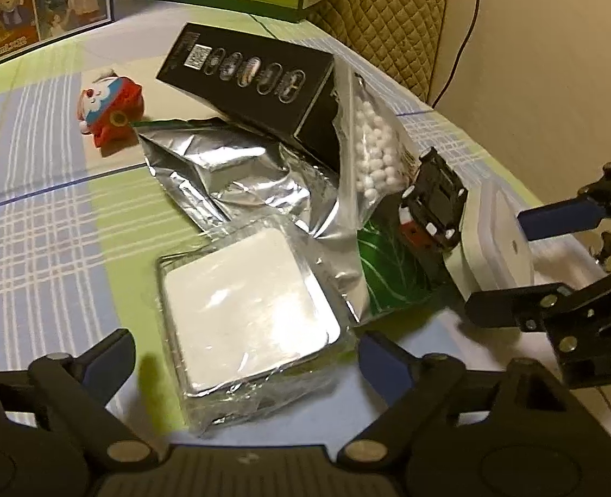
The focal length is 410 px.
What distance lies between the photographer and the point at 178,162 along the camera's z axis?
0.211 meters

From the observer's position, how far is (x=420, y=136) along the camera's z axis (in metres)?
0.327

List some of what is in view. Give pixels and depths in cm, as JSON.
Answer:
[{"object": "plaid-clothed tabletop", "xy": [3, 241], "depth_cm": 19.0}]

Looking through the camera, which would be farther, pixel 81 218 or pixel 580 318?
pixel 81 218

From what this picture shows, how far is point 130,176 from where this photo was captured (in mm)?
242

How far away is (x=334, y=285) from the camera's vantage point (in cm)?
16.4

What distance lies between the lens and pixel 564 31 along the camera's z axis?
57.4 cm

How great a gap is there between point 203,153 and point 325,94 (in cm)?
7.3

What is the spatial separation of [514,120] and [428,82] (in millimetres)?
237

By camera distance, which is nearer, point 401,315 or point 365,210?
point 365,210

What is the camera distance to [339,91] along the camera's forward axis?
6.73 inches

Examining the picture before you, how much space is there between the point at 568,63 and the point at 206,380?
2.682 feet

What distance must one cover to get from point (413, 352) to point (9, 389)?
0.561 feet

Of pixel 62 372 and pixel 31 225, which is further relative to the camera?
pixel 31 225

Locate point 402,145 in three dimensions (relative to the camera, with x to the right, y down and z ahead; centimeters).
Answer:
(4.7, -4.8, 18.5)

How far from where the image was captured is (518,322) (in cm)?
15.4

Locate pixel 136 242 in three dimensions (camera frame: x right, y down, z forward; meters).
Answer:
(-0.092, -0.003, 0.209)

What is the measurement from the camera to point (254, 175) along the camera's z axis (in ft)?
0.654
